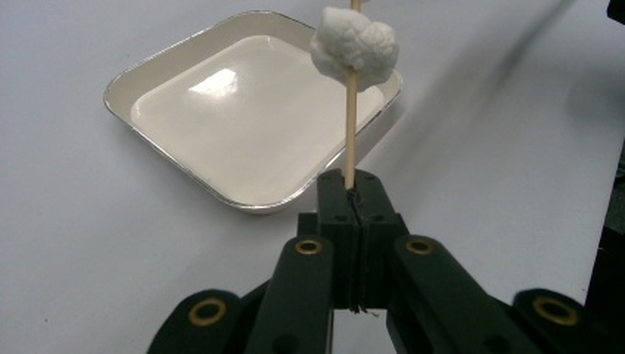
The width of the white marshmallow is 2.7 centimetres.
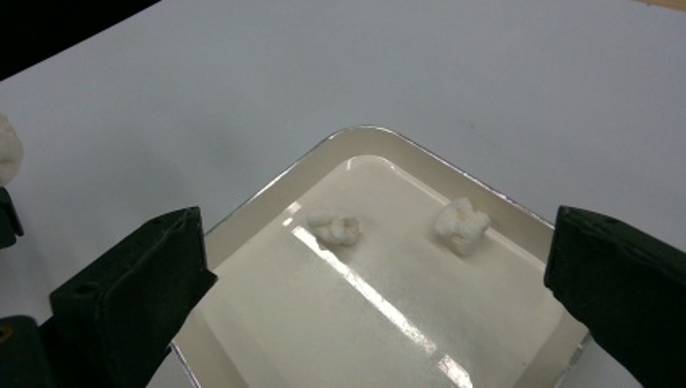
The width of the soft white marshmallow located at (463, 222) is 2.1 centimetres.
